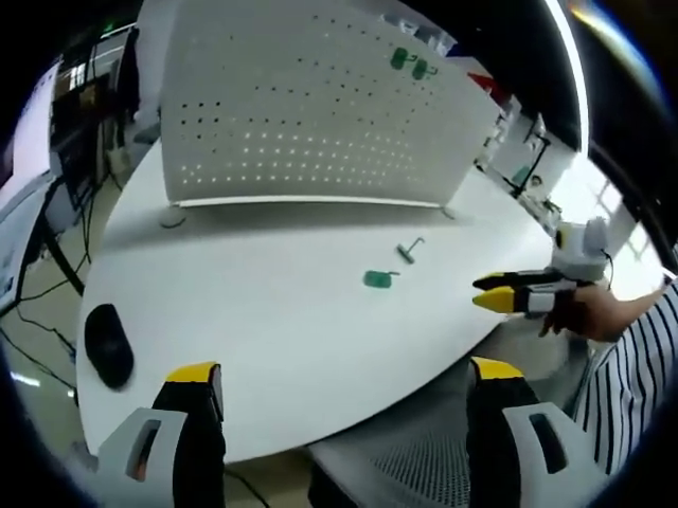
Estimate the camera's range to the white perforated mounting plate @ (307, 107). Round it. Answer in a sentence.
The range from the camera to the white perforated mounting plate @ (307, 107) is 29 cm.
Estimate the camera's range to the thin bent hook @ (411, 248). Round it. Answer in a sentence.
The range from the camera to the thin bent hook @ (411, 248) is 40 cm.
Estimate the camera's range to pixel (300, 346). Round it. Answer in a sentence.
The range from the camera to pixel (300, 346) is 24 cm.
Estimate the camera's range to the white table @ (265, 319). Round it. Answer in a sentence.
The range from the camera to the white table @ (265, 319) is 24 cm.
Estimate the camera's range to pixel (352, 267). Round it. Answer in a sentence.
The range from the camera to pixel (352, 267) is 34 cm.
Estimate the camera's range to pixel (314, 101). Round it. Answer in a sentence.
The range from the camera to pixel (314, 101) is 28 cm.
